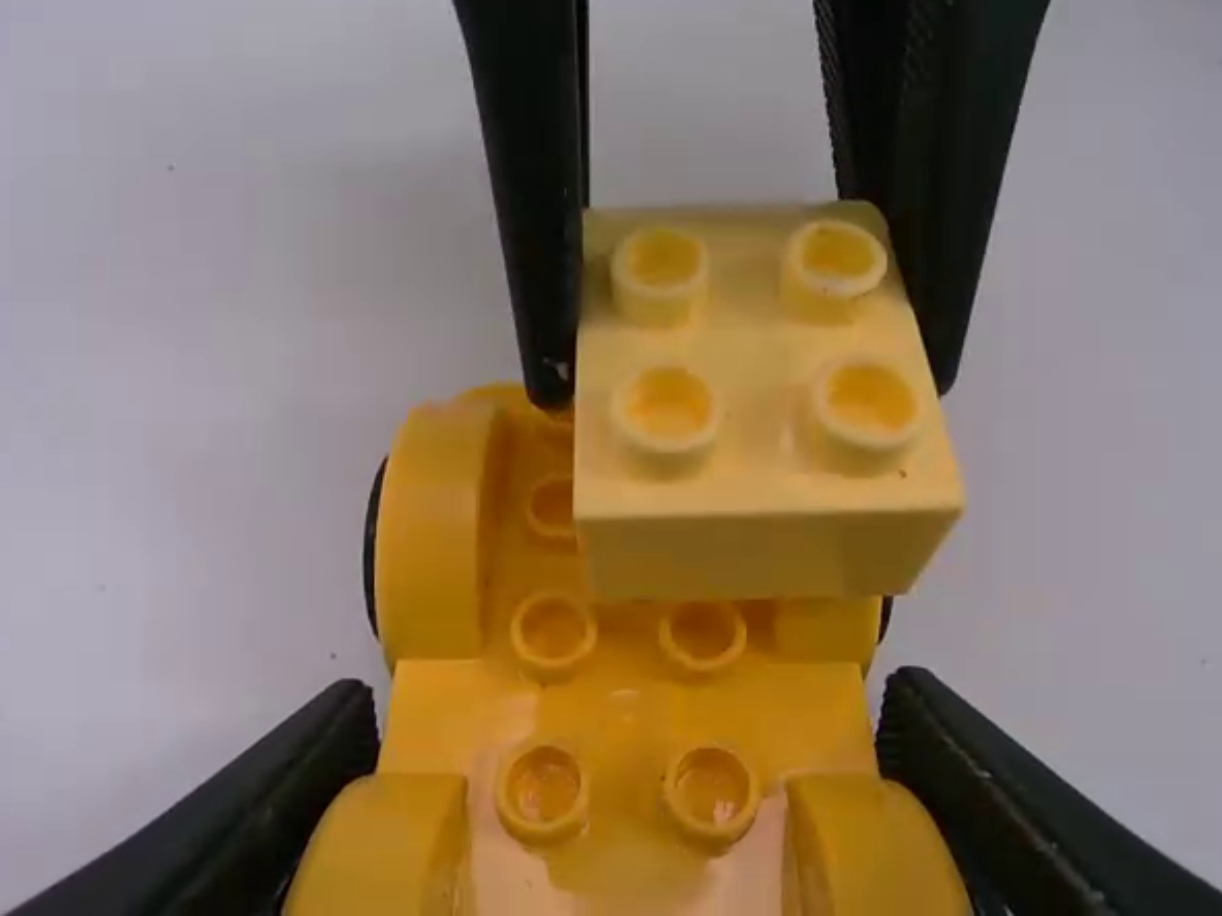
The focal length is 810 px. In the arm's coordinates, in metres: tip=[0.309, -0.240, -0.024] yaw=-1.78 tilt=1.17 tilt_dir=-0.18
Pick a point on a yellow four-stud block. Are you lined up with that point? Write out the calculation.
Yellow four-stud block: pixel (768, 367)
Spot straight below the gripper: (627, 720)
Gap right in the picture ≈ 0.016 m
Gap up in the picture ≈ 0.017 m
Picture right, in the arm's axes = (cos(yaw), sin(yaw)) = (cos(-1.78), sin(-1.78)) = (-0.208, -0.978)
Picture up, in the arm's axes = (-sin(yaw), cos(yaw)) = (0.978, -0.208)
Move = gap right × picture right + gap up × picture up = 0.016 × (-0.208, -0.978) + 0.017 × (0.978, -0.208) = (0.013, -0.019) m
Target = tip + move = (0.309, -0.240) + (0.013, -0.019) = (0.322, -0.259) m
Distance to move = √(0.013² + (-0.019)²) = 0.023 m
Lined up (within 0.02 m)? 0.023 ≥ 0.02, so no
